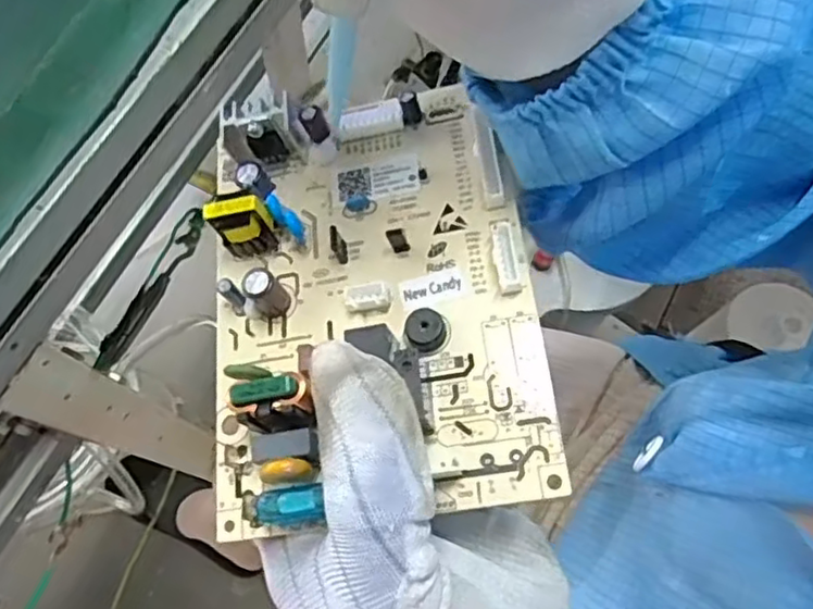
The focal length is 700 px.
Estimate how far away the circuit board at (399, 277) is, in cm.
21.1
